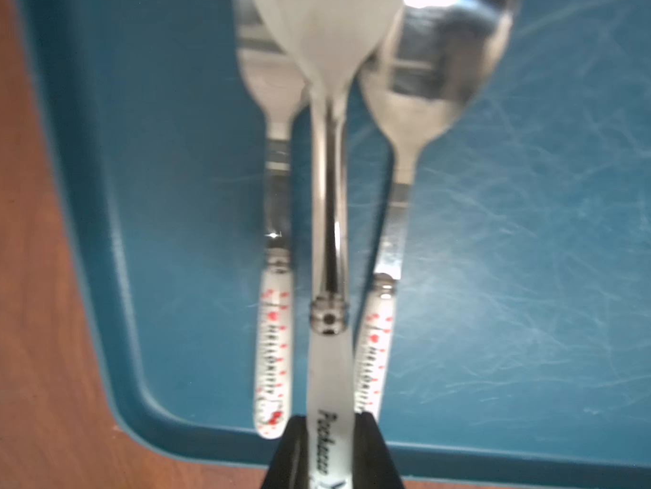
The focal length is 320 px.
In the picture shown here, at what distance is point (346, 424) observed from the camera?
82mm

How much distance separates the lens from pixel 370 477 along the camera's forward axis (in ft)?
0.222

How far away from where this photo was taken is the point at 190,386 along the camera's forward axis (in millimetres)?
151

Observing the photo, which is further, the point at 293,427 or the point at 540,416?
the point at 540,416

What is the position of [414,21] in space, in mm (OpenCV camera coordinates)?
(21, -48, 72)

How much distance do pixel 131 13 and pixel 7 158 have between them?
6.5 centimetres

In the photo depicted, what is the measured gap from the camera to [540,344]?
135mm

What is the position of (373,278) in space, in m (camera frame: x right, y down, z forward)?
(0.018, 0.012, 0.118)

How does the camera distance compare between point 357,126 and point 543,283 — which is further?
point 543,283

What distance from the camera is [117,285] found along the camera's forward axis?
4.92 inches

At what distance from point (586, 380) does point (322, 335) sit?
5.64 inches

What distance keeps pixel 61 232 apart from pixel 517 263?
168 mm

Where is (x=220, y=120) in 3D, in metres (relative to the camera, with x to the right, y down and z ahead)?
(-0.032, -0.036, 0.098)

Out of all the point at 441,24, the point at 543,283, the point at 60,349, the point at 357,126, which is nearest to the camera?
the point at 441,24

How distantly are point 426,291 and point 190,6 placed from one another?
0.114 meters

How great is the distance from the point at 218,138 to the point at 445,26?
0.069 meters

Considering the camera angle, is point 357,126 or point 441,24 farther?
point 357,126

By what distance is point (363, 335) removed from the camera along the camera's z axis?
0.405ft

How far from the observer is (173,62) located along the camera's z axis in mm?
91

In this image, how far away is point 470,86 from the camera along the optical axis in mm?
80

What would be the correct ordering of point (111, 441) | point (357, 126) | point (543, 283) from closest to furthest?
point (357, 126), point (543, 283), point (111, 441)

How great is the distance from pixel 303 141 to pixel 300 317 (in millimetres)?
66

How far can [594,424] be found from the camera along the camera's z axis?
15.9 centimetres
